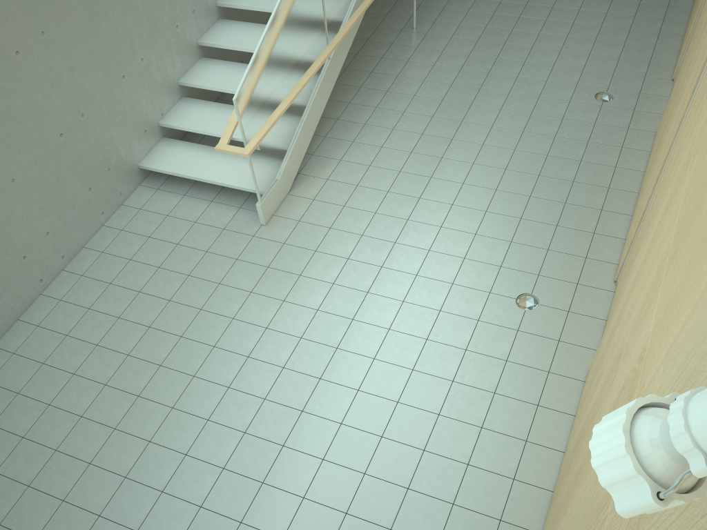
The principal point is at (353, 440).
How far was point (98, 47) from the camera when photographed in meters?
5.10

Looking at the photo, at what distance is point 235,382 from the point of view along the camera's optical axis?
4.62 metres

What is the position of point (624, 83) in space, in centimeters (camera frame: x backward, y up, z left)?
(-625, 381, -289)

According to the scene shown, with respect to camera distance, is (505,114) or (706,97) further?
(505,114)

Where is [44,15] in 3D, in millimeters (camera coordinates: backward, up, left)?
(-4565, 3309, 2404)

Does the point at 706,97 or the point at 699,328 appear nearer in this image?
the point at 699,328

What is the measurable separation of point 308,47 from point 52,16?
6.91 ft

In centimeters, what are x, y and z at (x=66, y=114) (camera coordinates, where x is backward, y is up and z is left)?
(-501, 279, 245)

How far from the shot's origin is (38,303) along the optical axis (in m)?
5.25

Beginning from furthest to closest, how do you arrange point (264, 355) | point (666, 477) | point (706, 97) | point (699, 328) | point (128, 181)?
point (128, 181)
point (264, 355)
point (706, 97)
point (699, 328)
point (666, 477)

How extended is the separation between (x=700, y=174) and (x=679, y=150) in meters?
1.65

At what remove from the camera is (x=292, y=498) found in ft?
13.3

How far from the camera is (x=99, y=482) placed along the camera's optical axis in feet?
14.0

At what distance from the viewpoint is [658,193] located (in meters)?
3.79

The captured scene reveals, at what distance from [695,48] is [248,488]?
4526 mm

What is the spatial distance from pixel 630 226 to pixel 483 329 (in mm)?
1747

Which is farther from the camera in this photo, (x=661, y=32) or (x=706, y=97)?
(x=661, y=32)

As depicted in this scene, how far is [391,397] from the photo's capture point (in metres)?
4.42

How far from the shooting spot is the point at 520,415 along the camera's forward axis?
14.0 feet

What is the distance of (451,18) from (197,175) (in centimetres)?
406

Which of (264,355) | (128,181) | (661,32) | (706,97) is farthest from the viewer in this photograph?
(661,32)

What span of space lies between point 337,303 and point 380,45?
4.19m

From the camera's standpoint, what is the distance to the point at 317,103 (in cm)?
576
